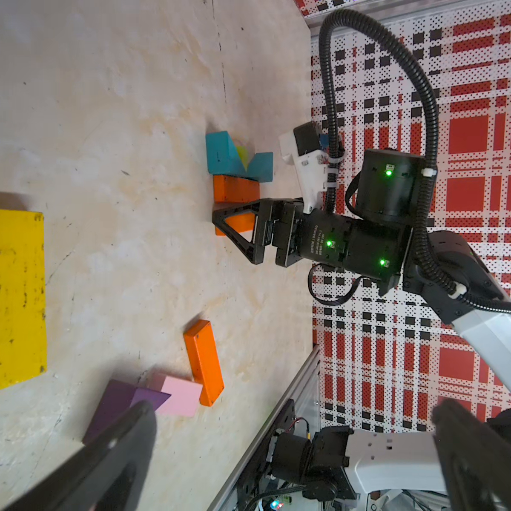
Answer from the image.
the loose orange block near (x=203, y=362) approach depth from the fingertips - 0.16 metres
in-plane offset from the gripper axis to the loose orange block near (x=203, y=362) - left 0.09 metres, down 0.15 metres
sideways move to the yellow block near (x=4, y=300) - left 0.15 metres
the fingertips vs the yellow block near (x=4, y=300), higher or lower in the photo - lower
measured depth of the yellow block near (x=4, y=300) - 0.15 metres
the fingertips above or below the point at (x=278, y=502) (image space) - above
